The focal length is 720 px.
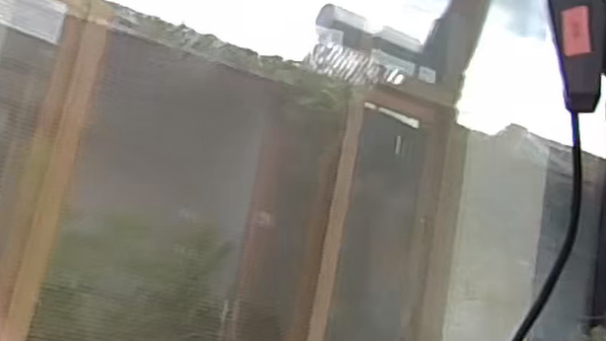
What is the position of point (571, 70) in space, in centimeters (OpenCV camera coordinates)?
(13.0, -4.9, 33.1)

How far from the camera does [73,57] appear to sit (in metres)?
2.814

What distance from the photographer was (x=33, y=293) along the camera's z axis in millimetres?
2803

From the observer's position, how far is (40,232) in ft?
9.215

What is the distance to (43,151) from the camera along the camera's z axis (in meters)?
2.805

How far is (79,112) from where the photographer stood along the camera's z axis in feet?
9.235

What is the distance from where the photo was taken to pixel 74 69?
2.797 meters

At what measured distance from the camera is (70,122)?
282.2cm

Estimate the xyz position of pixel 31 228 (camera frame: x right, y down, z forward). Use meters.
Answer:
(-0.974, 0.194, 2.792)

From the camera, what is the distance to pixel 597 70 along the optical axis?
323 millimetres

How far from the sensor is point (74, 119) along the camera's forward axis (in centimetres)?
282.7
